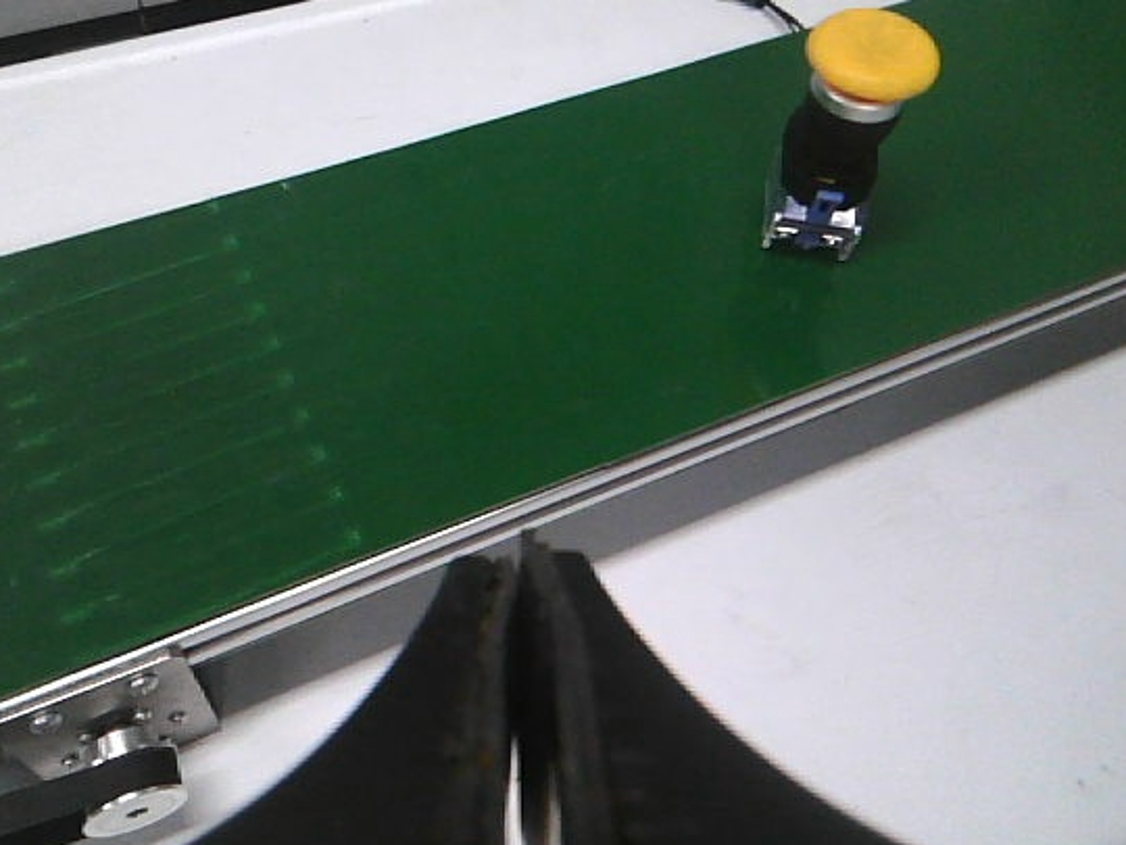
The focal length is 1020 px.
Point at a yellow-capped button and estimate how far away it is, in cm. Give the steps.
Pixel: (870, 53)
Opposite edges: (808, 56), (939, 56)
Span in pixels = 939 − 808 = 131 px
True span ≈ 3.6 cm
Distance = focal length × true span / span in pixels = 1020 × 3.6 / 131 = 28.0 cm
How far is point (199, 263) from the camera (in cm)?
33.9
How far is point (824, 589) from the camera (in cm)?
35.9
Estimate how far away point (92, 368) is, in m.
0.315
